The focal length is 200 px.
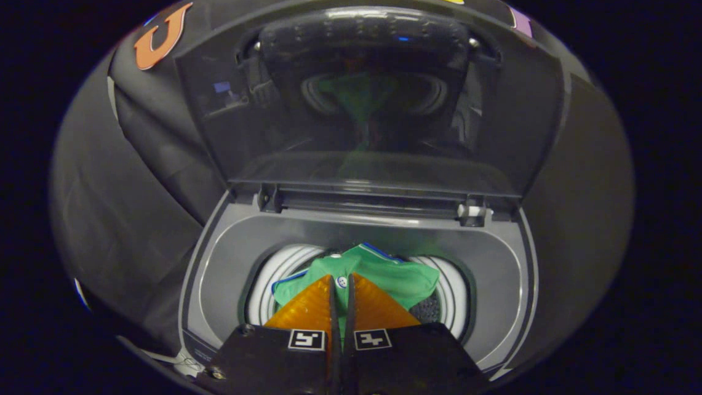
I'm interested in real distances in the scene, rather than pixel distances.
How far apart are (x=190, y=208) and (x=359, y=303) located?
1.030 meters

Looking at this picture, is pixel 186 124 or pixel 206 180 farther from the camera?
pixel 206 180

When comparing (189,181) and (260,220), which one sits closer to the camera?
(260,220)

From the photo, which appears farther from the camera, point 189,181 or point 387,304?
point 189,181

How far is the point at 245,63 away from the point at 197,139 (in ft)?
2.061

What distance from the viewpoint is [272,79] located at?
12.5 cm

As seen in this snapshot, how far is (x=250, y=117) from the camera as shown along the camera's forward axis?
0.511ft

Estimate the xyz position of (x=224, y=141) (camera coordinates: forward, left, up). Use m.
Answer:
(0.179, 0.140, 0.071)

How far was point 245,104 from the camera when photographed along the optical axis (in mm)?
144

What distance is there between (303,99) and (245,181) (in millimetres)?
139

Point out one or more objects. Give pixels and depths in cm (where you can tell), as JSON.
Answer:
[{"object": "green garment", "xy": [388, 275]}, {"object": "grey top-loading washing machine", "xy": [216, 263], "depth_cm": 15.7}, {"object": "perforated drum wall", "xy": [428, 309]}]

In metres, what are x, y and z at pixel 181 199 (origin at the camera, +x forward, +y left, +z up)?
(0.681, 0.801, -0.008)

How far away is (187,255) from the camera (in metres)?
0.679

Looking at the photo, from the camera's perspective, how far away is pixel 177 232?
2.104 ft

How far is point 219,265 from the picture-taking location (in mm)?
160

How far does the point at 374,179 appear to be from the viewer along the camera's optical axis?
0.200 metres

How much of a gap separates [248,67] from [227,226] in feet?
0.602

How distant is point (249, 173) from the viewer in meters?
0.214
